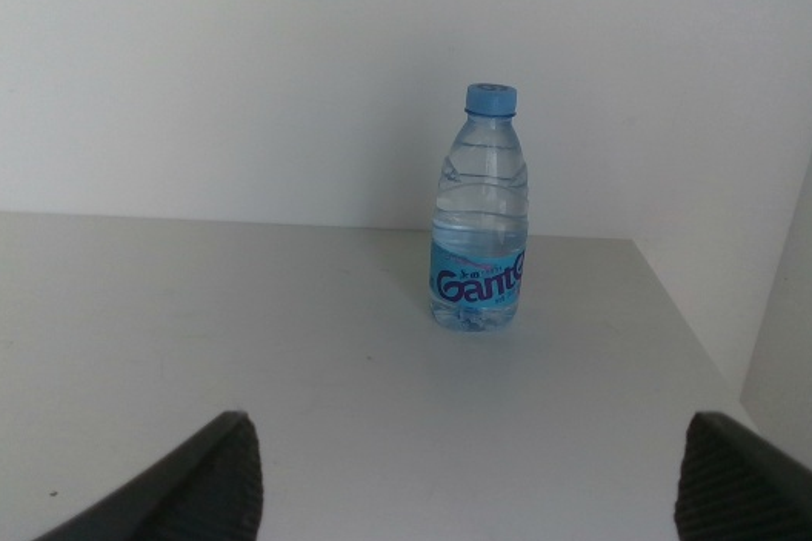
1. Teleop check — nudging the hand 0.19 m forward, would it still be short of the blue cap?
Yes
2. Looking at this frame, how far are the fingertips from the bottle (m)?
The bottle is 0.361 m away.
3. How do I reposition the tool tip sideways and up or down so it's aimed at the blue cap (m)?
Jog 0.027 m right and 0.019 m up.
